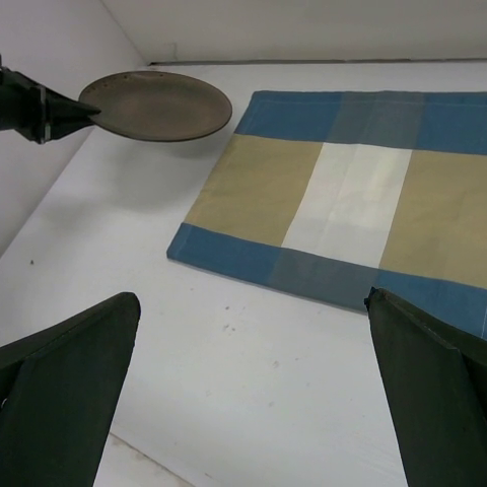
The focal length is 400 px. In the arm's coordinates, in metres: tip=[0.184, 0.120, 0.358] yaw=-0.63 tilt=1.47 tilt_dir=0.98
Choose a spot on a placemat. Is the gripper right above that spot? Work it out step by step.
Placemat: pixel (336, 195)
Where the gripper would land: (373, 434)
Offset right in the picture: about -0.005 m
Offset up in the picture: about 0.313 m
Picture right, in the arm's axes = (cos(yaw), sin(yaw)) = (cos(-0.63), sin(-0.63)) = (0.808, -0.589)
Picture up, in the arm's axes = (-sin(yaw), cos(yaw)) = (0.589, 0.808)
Move = offset right * picture right + offset up * picture up = -0.005 * (0.808, -0.589) + 0.313 * (0.589, 0.808) = (0.180, 0.256) m
New position = tip + move = (0.184, 0.120) + (0.180, 0.256) = (0.364, 0.376) m
Length of the move = sqrt(0.180^2 + 0.256^2) = 0.313 m
Lined up (within 0.02 m)? 0.313 >= 0.02, so no
